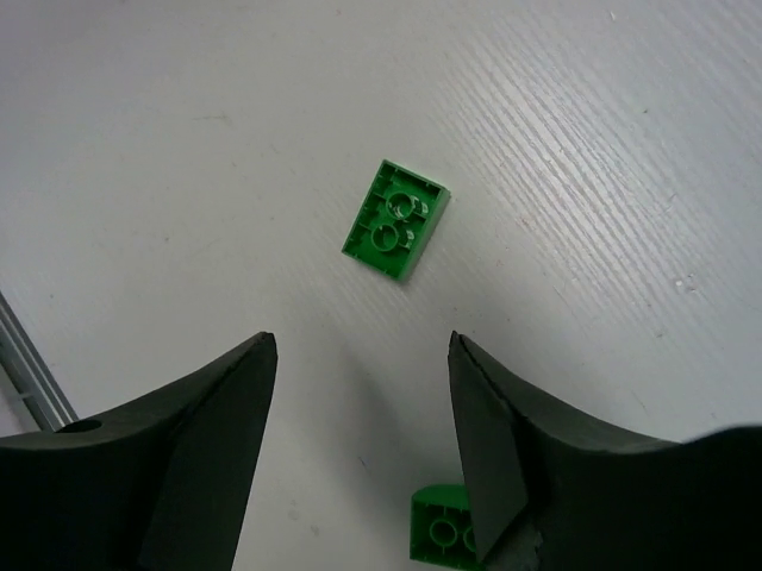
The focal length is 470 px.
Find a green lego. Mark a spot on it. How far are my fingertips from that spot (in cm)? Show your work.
Where the fingertips would meet: at (361, 344), depth ≈ 14.9 cm
Green lego: at (403, 207), depth ≈ 22.2 cm
Ahead = object depth - fingertip depth = 22.2 - 14.9 = 7.3 cm
Right of the fingertips ≈ 1.7 cm
Down from the fingertips ≈ -5.7 cm
Total distance = sqrt(ahead^2 + right^2 + down^2) = sqrt(7.3^2 + 1.7^2 + (-5.7)^2) = 9.4 cm
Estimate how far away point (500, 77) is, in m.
0.217
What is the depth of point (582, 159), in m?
0.209
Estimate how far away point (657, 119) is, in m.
0.199
